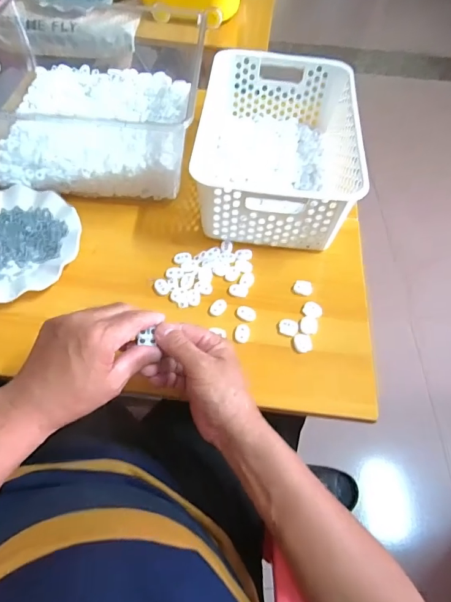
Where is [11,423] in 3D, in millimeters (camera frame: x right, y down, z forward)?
(-163, 93, 312)

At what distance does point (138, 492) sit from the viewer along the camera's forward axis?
1.391 ft

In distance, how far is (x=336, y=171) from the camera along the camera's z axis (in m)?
0.607

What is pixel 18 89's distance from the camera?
0.651 metres

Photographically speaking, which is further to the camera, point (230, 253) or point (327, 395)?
point (230, 253)

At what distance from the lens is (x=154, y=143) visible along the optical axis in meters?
0.573

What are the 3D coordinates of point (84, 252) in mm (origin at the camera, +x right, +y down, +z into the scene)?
(-183, -63, 535)

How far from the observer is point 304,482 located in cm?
35.5

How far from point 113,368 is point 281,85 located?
0.538 metres

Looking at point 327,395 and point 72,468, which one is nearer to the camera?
point 72,468

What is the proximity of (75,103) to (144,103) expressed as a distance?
0.362 feet

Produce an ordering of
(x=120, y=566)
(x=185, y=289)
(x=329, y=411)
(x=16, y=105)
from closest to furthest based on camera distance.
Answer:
(x=120, y=566)
(x=329, y=411)
(x=185, y=289)
(x=16, y=105)

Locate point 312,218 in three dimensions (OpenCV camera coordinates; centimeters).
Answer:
(10.6, -10.0, 50.0)

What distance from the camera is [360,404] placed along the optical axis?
1.468 ft

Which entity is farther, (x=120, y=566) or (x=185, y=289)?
(x=185, y=289)

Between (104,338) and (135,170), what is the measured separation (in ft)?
0.939

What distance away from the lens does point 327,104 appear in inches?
25.98

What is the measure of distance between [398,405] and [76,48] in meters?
1.387

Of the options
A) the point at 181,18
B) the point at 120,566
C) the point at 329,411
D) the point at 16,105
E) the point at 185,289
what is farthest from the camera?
the point at 181,18

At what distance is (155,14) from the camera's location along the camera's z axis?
0.877 meters

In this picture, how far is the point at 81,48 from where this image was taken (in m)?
0.861

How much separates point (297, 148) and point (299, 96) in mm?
90

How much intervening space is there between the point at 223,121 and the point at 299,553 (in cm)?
61.3
